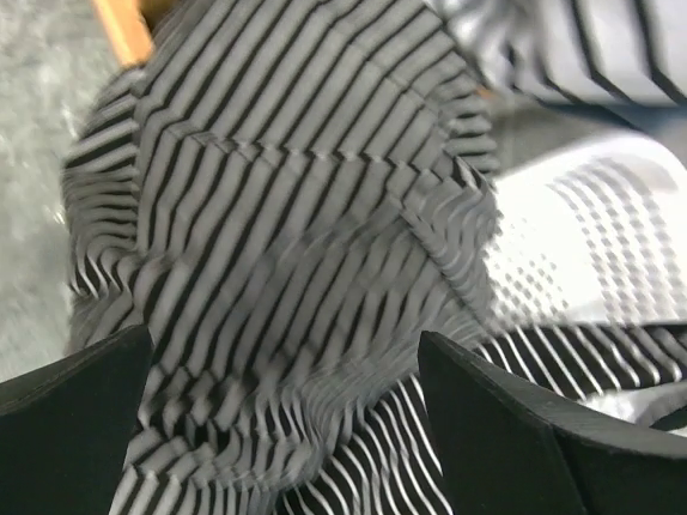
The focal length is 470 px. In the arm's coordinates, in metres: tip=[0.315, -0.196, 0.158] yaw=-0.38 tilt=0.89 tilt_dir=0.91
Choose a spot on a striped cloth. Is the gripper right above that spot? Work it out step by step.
Striped cloth: at (281, 200)
Spot straight below the gripper: (264, 329)
Offset right in the picture ≈ 0.005 m
Offset up in the picture ≈ 0.046 m
Picture right, in the arm's axes = (cos(yaw), sin(yaw)) = (cos(-0.38), sin(-0.38)) = (0.929, -0.371)
Picture up, in the arm's axes = (-sin(yaw), cos(yaw)) = (0.371, 0.929)
Move = offset right × picture right + offset up × picture up = 0.005 × (0.929, -0.371) + 0.046 × (0.371, 0.929) = (0.022, 0.041) m
Target = tip + move = (0.315, -0.196) + (0.022, 0.041) = (0.337, -0.155) m
Length of the move = √(0.022² + 0.041²) = 0.047 m
Lined up (within 0.02 m)? 0.047 ≥ 0.02, so no
